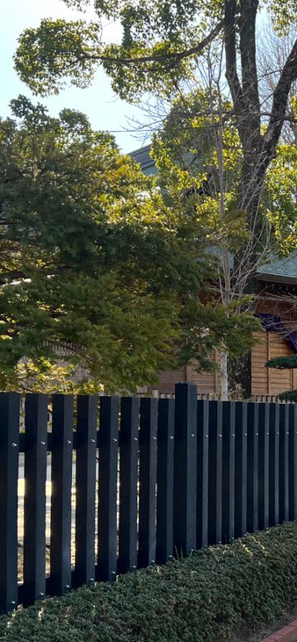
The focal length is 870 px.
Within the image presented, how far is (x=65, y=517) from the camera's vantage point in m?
4.73

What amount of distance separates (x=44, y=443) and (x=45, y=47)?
1215cm

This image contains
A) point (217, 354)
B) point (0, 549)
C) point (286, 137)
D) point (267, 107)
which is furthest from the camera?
point (286, 137)

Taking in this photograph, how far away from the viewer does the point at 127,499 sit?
5351mm

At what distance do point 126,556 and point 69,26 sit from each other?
489 inches

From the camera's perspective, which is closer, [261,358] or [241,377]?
[241,377]

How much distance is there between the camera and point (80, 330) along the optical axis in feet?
19.9

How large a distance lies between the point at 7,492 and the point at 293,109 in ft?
54.2

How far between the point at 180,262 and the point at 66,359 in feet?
3.99

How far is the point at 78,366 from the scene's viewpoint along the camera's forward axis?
6982 mm

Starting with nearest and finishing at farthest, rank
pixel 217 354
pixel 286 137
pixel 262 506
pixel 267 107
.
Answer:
pixel 262 506 → pixel 217 354 → pixel 267 107 → pixel 286 137

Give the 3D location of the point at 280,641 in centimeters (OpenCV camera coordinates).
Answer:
(89, 214, 563)

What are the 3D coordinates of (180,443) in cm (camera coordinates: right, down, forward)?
(23, 86, 604)

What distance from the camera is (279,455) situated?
7.93 meters

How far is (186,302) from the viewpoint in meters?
7.64

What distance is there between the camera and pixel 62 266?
6.93 m

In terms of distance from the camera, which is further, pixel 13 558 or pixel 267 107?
pixel 267 107

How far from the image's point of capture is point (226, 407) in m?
6.75

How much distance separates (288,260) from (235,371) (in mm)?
8425

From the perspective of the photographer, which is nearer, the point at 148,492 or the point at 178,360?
the point at 148,492

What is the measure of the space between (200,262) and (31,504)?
3.40m

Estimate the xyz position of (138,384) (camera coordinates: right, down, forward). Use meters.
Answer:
(-0.08, 0.50, 6.79)

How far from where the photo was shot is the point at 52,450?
4.75m
